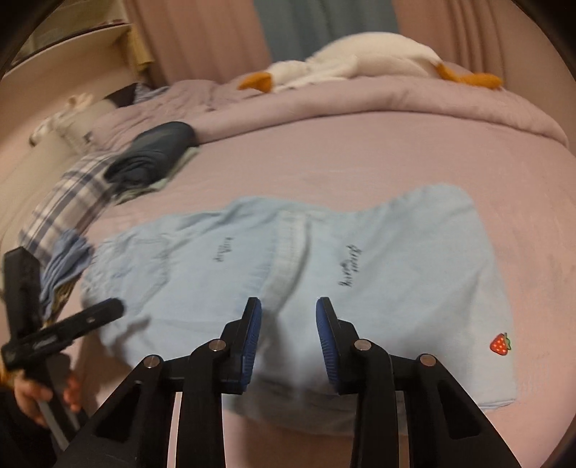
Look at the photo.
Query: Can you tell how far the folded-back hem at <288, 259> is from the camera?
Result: roughly 6.5 in
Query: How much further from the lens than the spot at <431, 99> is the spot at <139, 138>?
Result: roughly 4.8 in
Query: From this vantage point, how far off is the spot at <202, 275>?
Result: roughly 7.9 in
